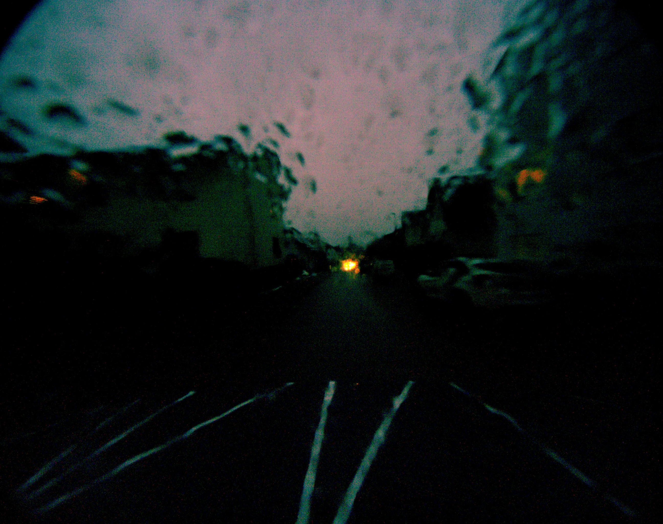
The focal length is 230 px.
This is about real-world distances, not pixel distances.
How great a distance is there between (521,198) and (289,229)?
37.6 meters

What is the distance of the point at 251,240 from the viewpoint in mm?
13432

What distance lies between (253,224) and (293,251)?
25516 mm

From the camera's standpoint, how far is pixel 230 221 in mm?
11221

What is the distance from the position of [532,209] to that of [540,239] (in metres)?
1.10

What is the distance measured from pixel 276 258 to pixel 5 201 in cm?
1447

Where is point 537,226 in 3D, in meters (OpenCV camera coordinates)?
(7.27, -1.36, 8.29)

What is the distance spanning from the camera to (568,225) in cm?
718

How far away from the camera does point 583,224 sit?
6.73 metres

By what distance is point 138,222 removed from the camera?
10740mm

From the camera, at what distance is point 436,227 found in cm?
2046

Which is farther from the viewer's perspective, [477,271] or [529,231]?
[529,231]

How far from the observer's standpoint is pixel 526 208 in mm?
8729

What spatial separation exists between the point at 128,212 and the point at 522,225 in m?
16.8

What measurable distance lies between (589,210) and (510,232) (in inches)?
120

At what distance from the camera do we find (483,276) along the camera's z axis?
17.0ft

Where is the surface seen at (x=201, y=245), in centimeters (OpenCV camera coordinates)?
(-598, -86, 1058)

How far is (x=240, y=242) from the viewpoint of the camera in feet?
40.1

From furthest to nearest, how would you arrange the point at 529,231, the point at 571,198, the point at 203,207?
the point at 203,207 → the point at 529,231 → the point at 571,198

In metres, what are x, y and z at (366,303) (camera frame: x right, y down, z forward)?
(1.38, 1.61, 9.61)

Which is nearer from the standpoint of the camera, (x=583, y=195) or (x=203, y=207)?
(x=583, y=195)

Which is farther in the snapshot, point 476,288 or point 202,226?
point 202,226

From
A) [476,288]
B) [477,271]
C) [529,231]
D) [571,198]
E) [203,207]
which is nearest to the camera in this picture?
[476,288]
